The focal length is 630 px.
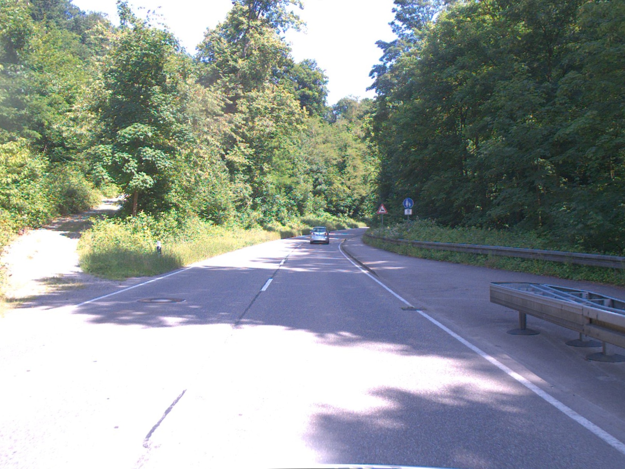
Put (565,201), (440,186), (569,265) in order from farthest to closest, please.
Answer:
(440,186)
(565,201)
(569,265)

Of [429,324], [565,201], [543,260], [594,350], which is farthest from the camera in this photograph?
[565,201]

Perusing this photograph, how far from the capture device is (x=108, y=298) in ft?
45.9

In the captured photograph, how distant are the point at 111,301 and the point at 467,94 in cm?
2684

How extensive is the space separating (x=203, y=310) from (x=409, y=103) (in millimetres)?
34291

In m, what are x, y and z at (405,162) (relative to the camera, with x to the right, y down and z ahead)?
(7.26, -5.41, 49.39)

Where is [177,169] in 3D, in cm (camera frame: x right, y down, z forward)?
(-659, -302, 3093)

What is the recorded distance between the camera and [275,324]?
10.6 m

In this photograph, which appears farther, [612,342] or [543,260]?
[543,260]

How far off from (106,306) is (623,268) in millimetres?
13119

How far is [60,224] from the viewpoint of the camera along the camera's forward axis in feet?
112

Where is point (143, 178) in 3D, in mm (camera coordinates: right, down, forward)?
(-7271, -2284, 27143)

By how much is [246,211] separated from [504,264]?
48956 millimetres

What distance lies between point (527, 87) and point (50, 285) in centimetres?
1894

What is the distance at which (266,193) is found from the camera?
76.6 metres

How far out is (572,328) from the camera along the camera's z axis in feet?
24.2

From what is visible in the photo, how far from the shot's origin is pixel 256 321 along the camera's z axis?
10.8 m

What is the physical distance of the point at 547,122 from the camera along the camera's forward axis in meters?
25.8

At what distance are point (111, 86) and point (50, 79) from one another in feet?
9.65

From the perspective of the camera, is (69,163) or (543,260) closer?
(543,260)

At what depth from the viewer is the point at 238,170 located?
210 ft

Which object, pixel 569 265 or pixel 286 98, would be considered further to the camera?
pixel 286 98

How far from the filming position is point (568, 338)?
923cm
